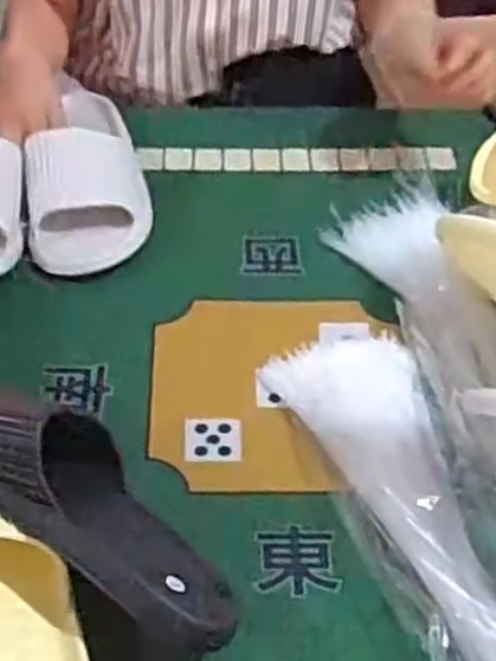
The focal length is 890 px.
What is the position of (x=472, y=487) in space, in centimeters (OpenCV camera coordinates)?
(16.4, 11.5, 64.0)

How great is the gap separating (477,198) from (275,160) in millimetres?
237

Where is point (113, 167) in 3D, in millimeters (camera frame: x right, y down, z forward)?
(-138, -163, 952)

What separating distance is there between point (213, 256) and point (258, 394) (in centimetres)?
18.7

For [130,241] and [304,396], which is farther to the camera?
[130,241]

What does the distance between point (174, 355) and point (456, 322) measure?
246 millimetres

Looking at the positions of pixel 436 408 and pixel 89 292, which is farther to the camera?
pixel 89 292

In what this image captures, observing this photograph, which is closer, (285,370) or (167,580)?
(167,580)

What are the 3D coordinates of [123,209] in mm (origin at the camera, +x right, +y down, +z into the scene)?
(-119, -112, 883)

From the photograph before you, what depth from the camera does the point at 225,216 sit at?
916 millimetres

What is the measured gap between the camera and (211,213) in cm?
92.1

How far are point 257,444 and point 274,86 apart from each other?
633 millimetres

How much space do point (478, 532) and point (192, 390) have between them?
261 millimetres

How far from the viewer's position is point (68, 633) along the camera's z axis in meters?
0.54

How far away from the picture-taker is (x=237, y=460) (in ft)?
2.26

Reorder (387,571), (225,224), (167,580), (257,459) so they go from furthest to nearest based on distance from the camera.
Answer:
(225,224), (257,459), (387,571), (167,580)

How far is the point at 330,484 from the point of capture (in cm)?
66.3

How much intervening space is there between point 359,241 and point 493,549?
36.8 centimetres

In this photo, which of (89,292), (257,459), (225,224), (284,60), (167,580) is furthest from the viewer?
(284,60)

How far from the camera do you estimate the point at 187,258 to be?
864 millimetres

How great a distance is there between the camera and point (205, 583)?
0.55 m

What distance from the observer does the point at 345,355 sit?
2.422 ft

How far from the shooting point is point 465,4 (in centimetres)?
259.9
